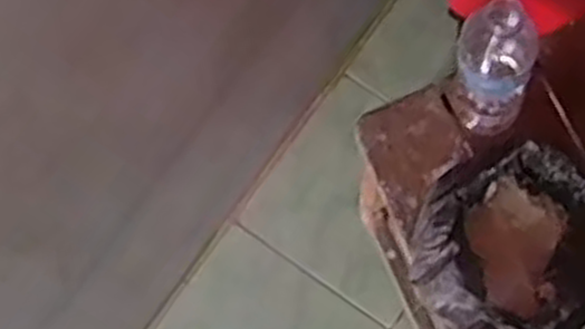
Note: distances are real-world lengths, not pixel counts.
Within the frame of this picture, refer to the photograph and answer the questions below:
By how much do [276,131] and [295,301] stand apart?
267mm

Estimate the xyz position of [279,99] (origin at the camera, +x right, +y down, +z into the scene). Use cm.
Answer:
(-1.9, -9.6, 131.2)

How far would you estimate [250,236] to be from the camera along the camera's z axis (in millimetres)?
1389

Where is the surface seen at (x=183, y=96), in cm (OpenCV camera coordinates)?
(-14.7, -9.2, 120.7)

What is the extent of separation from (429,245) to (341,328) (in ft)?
1.99

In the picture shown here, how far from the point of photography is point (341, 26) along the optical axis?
126.1 cm

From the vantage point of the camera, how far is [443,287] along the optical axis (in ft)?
2.50

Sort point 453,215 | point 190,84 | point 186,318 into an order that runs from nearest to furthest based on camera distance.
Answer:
point 453,215 → point 190,84 → point 186,318

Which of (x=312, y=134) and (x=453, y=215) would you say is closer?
(x=453, y=215)

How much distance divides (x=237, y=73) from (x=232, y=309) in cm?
38.0

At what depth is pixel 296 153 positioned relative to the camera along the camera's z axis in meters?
1.41

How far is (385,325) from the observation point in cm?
133.7

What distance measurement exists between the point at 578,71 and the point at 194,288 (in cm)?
74.5

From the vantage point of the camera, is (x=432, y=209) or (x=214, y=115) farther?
(x=214, y=115)

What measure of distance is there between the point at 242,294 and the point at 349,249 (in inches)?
7.14

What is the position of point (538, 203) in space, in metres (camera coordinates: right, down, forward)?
(0.224, 0.036, 0.783)

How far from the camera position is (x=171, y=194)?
4.223ft

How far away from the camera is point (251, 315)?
54.17 inches

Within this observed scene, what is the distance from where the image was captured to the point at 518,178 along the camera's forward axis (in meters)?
0.78

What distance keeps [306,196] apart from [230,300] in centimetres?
20.1

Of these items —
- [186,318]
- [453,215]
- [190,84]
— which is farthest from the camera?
[186,318]

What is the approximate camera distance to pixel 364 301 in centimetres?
134.9

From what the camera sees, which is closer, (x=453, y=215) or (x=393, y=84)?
(x=453, y=215)
